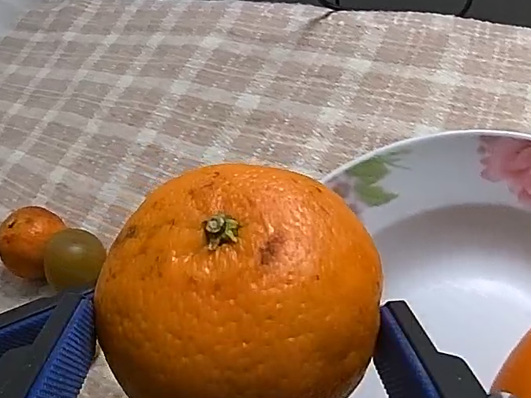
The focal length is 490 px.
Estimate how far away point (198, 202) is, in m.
0.109
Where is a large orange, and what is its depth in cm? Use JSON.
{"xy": [236, 295], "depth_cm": 9.3}
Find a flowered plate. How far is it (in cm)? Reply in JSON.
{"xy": [491, 228], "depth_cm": 16.1}
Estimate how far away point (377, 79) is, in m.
0.240
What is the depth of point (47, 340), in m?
0.093
